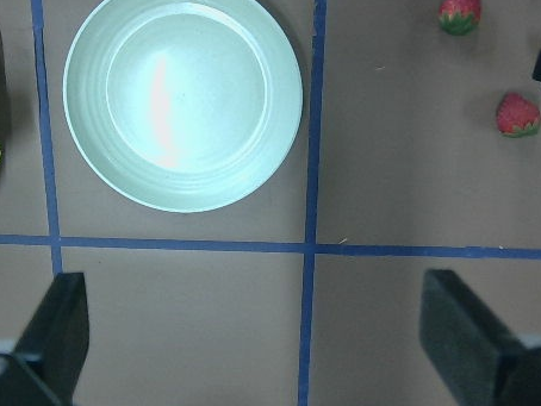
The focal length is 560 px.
<question>Reading the photo left to right like a line of English text, do you come to the plate at (184, 82) after or before the photo's centre?</question>
<answer>before</answer>
<question>If the robot shifts sideways to the camera's left, does it go away from or toward the plate at (184, 82)?</question>
<answer>toward</answer>
